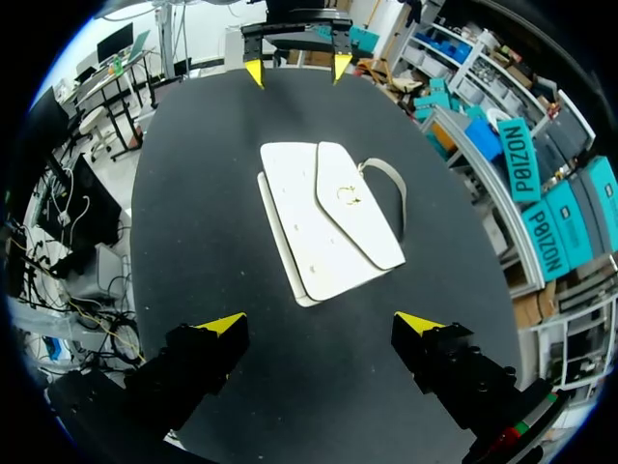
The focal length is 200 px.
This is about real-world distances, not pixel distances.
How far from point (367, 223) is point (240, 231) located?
156 mm

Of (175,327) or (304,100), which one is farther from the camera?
(304,100)

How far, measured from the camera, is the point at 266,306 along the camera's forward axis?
219 mm

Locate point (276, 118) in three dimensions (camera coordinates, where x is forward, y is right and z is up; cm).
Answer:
(35.5, -8.7, 24.5)

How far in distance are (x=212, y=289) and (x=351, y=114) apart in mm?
464

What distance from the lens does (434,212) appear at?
0.351 meters

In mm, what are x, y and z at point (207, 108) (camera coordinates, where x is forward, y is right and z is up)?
(332, -249, 289)

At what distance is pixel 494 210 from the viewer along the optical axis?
96.1 cm

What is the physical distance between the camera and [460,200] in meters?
0.399

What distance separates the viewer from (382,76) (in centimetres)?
238.7

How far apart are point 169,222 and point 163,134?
0.736 feet

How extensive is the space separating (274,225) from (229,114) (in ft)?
0.927

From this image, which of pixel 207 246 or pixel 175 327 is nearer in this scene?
pixel 175 327

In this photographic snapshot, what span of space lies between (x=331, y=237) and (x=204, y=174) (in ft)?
0.727

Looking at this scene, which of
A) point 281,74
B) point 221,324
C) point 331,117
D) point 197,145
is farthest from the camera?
point 281,74

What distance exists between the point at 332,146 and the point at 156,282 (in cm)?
30.0

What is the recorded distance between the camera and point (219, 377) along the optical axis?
0.064 metres

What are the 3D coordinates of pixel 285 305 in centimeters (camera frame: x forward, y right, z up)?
(22.5, -4.0, -7.6)

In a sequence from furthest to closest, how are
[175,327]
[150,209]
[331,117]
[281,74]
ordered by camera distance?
[281,74]
[331,117]
[150,209]
[175,327]

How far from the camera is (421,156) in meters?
0.424

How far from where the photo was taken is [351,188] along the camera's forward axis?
245 millimetres

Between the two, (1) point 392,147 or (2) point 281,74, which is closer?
(1) point 392,147

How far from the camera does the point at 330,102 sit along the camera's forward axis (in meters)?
0.426
